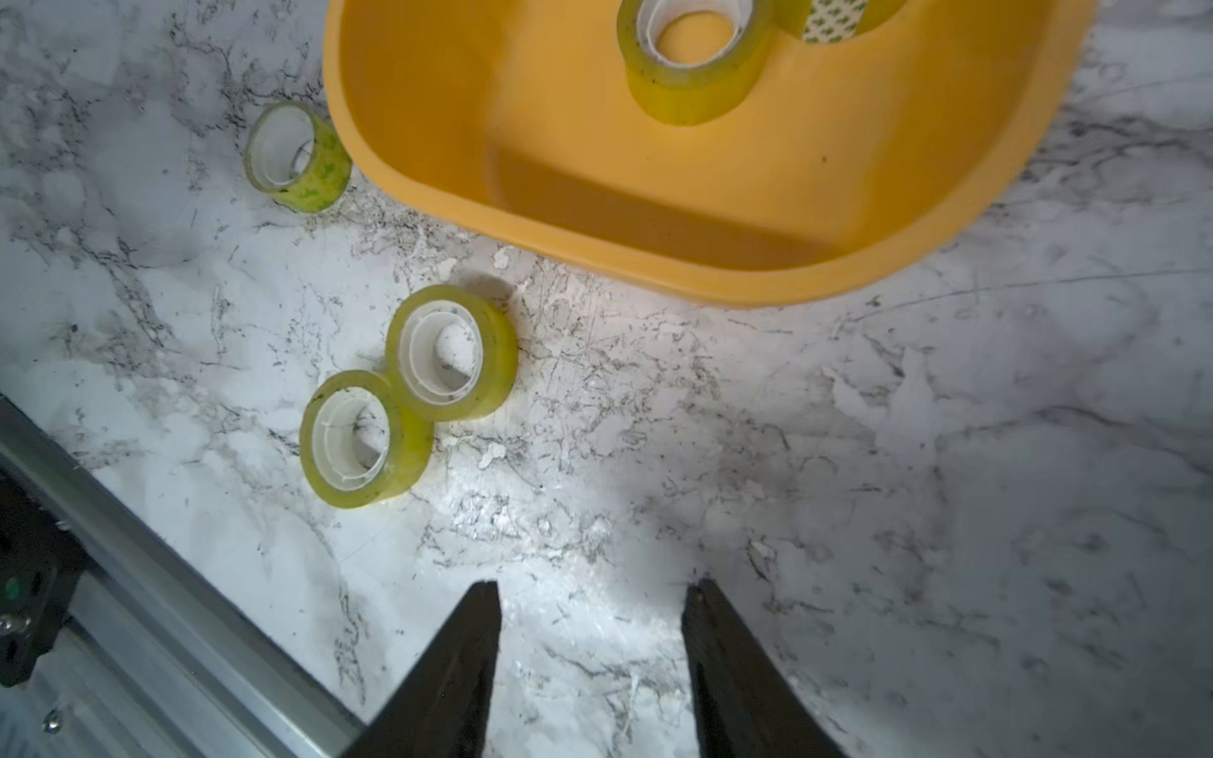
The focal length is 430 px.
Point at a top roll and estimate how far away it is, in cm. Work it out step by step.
Location: (684, 96)
Opposite edges: (625, 62), (764, 62)
Span in the image = 764 - 625 = 139 px
True span: about 4.5 cm
Depth = focal length * true span / span in the image = 430 * 4.5 / 139 = 13.9 cm
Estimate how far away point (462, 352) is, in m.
0.172
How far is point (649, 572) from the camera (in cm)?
14.5
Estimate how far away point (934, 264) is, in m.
0.132
